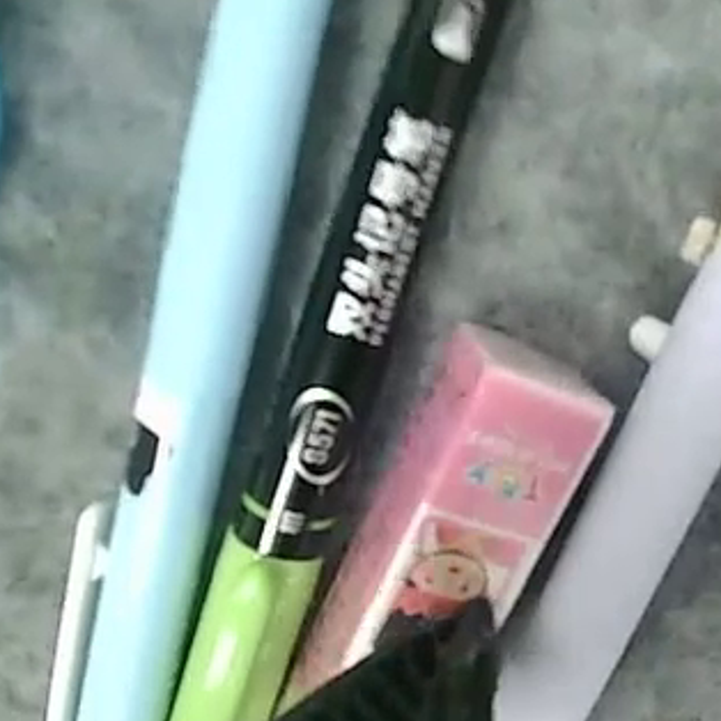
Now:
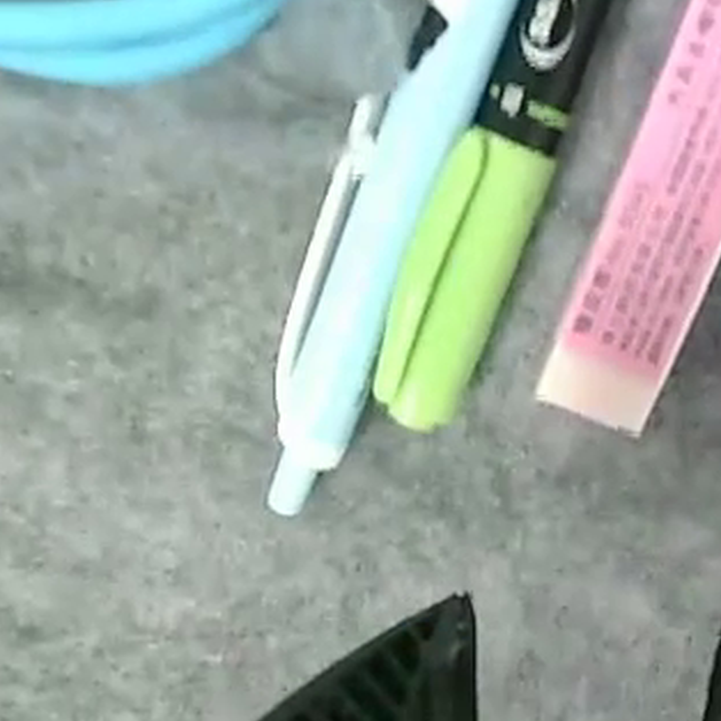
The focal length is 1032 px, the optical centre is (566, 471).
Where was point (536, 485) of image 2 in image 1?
out of view
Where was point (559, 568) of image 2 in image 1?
out of view
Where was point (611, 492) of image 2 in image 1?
out of view
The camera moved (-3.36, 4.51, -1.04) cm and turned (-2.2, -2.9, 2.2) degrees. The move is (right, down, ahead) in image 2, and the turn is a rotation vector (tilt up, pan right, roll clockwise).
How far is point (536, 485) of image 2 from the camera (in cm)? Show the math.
Match in image 1: out of view, so can't triangulate
Depth by eye ≈ 15.8 cm
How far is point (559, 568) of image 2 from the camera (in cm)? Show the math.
Match in image 1: out of view, so can't triangulate
Depth by eye ≈ 16.2 cm
